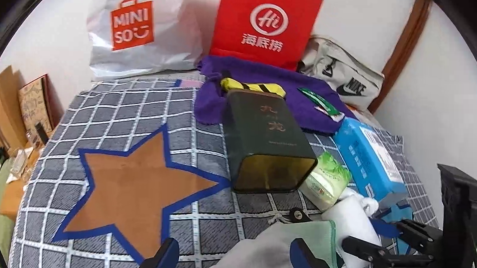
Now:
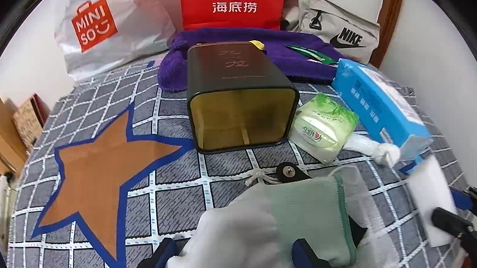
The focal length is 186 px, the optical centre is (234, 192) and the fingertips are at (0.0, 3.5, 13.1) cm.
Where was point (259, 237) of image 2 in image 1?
[276, 260]
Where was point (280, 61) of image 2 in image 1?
[298, 115]
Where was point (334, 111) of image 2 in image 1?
[334, 169]
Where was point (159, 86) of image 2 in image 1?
[193, 116]
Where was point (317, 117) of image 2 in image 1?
[322, 174]
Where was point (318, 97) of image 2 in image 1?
[324, 155]
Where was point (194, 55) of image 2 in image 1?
[237, 101]
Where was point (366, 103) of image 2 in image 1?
[359, 161]
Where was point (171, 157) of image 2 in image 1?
[210, 191]
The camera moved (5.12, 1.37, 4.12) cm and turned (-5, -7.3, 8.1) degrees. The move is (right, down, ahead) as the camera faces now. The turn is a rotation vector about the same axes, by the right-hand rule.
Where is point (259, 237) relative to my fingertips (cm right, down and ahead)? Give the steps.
In image 1: (276, 260)
Lens distortion: too large to triangulate
Estimated depth ≈ 10.7 cm
Right of the camera = (x - centre x) · depth / focal length = (259 - 234) · 10.7 / 186 = 1.4 cm
Down from the camera = (y - centre y) · depth / focal length = (237 - 192) · 10.7 / 186 = 2.6 cm
From the fingertips = (right, down, depth) - fingertips = (1.4, 2.6, 10.7) - (0.0, 3.5, 13.1) = (1.4, -0.9, -2.4) cm
Between the fingers? maybe
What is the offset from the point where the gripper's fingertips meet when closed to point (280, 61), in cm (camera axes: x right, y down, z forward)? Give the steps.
In image 1: (298, 115)
Lens distortion: too large to triangulate
Estimated depth ≈ 19.4 cm
Right of the camera ≈ 6.0 cm
Down from the camera ≈ -17.3 cm
From the fingertips = (right, down, depth) - fingertips = (6.0, -17.3, 19.4) - (0.0, 3.5, 13.1) = (6.0, -20.8, 6.3) cm
Between the fingers? no
